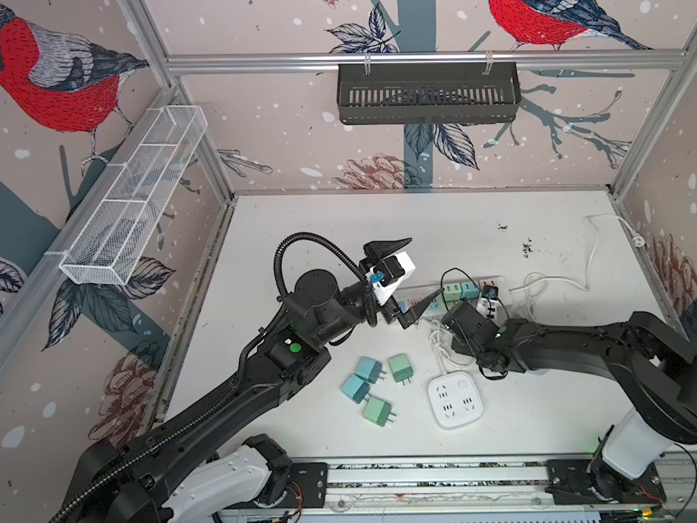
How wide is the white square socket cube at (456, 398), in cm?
10.7
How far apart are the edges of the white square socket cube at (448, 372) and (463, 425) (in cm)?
10.3
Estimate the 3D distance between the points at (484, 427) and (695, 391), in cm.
43.7
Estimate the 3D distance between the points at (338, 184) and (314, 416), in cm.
66.3
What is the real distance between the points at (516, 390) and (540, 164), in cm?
66.2
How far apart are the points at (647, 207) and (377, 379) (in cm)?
85.6
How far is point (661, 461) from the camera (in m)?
0.782
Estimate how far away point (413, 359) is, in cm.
90.3
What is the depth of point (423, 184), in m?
1.263
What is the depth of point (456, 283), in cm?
94.0
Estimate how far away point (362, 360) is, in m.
0.903
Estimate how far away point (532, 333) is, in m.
0.630
